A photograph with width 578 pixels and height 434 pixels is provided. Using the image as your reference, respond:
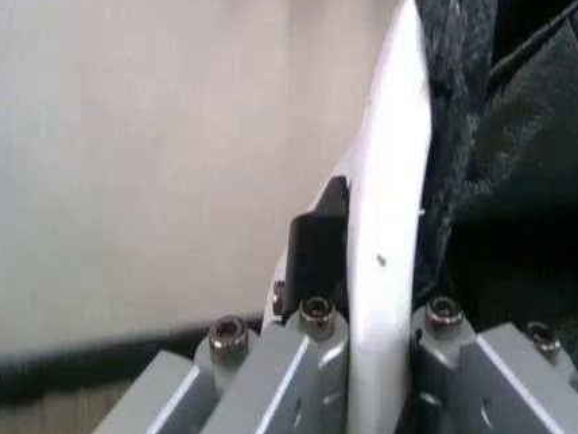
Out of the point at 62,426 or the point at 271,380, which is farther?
the point at 62,426

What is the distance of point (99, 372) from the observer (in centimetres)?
48.1

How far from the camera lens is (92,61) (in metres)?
0.328

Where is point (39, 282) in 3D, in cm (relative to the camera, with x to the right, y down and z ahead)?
(-22.7, 4.5, 41.2)

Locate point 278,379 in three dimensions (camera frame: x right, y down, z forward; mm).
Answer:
(-2, 20, 71)

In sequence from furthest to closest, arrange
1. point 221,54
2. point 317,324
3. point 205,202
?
point 205,202 → point 221,54 → point 317,324

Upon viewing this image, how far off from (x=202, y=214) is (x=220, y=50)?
0.415 ft

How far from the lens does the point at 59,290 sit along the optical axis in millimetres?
423

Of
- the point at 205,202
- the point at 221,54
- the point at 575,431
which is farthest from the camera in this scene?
the point at 205,202

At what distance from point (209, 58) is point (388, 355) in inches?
11.80

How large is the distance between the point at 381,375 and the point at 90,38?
0.307 metres

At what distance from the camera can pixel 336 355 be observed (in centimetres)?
8.5

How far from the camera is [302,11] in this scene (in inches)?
13.86

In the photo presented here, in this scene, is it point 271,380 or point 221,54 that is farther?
point 221,54

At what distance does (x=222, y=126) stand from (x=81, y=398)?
0.279 metres

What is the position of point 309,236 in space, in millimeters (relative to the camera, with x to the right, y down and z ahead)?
(5, 4, 112)

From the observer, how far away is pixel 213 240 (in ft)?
1.457

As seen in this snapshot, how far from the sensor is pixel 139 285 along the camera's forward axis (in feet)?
1.467

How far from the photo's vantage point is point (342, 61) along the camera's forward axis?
1.257ft

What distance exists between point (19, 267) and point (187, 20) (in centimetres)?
22.7

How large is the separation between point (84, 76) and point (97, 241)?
124 millimetres

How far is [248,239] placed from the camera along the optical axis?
45.6 cm
